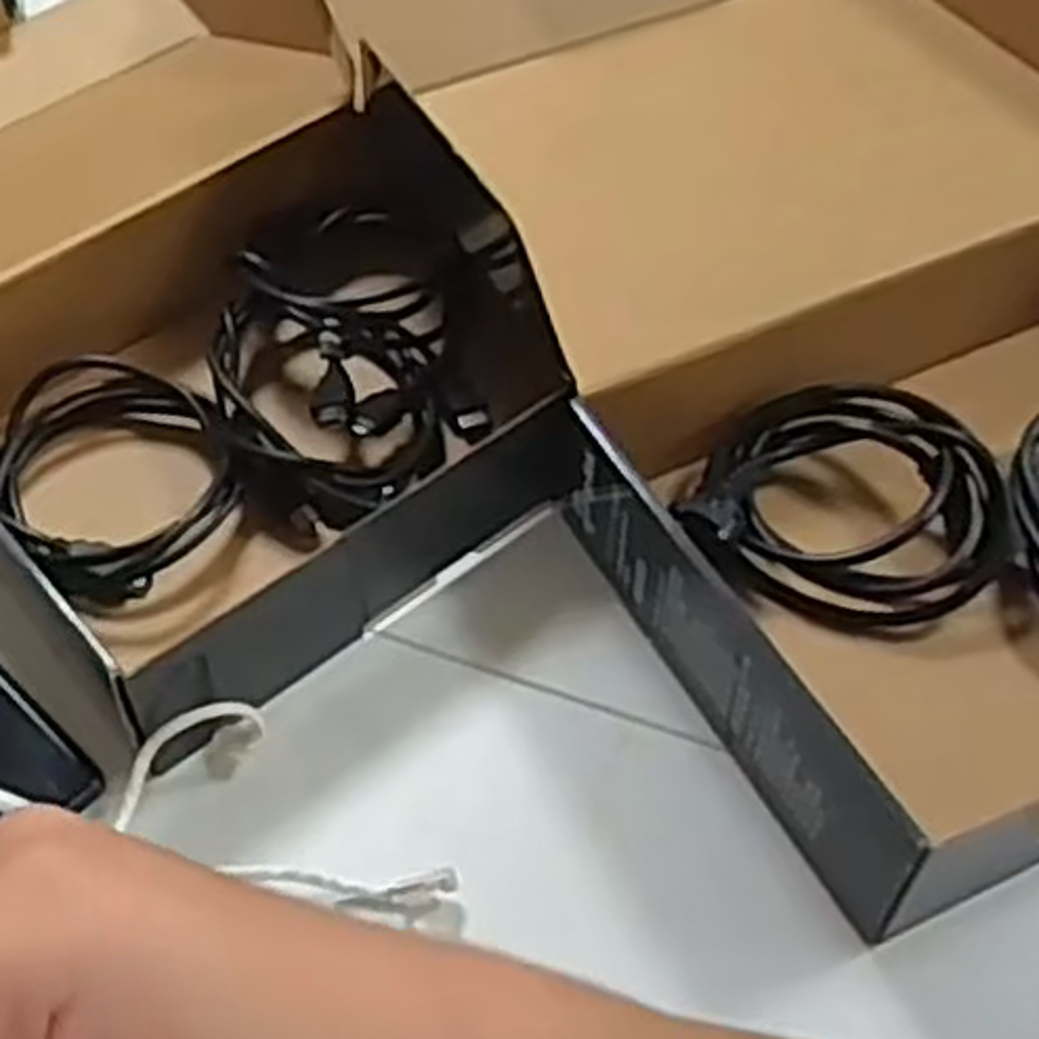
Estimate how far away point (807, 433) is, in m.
0.59
